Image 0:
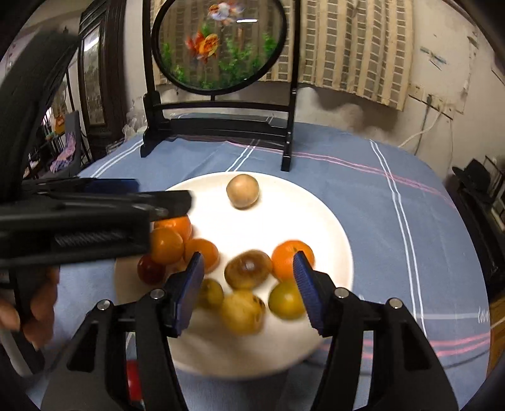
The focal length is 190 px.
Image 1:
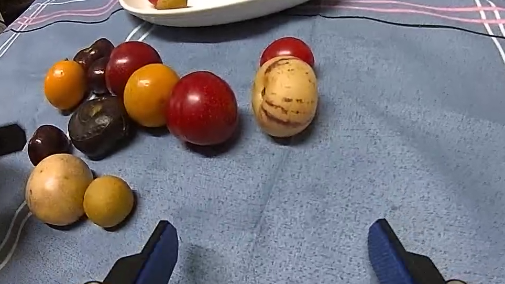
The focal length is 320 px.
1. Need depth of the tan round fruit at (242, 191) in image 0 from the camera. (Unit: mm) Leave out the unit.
244
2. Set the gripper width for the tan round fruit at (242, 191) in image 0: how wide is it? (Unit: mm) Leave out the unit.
42
